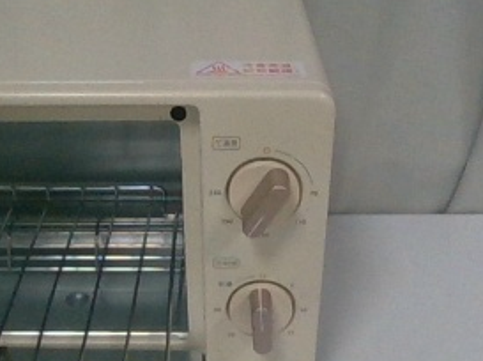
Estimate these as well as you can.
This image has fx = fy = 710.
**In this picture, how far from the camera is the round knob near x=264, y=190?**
33.6 centimetres or so.

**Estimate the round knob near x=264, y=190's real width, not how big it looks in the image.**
It measures about 3.5 centimetres.

